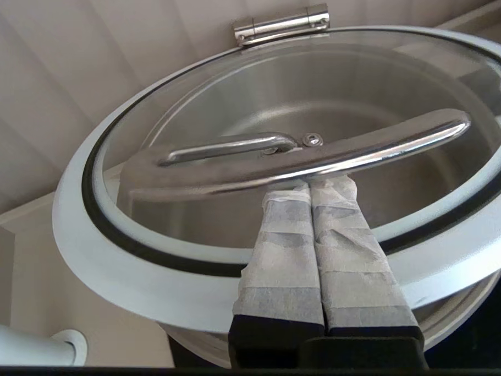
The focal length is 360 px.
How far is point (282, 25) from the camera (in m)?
0.415
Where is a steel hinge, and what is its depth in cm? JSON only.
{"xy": [257, 31], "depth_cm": 41.7}
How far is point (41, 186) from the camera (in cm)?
47.4
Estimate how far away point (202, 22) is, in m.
0.418
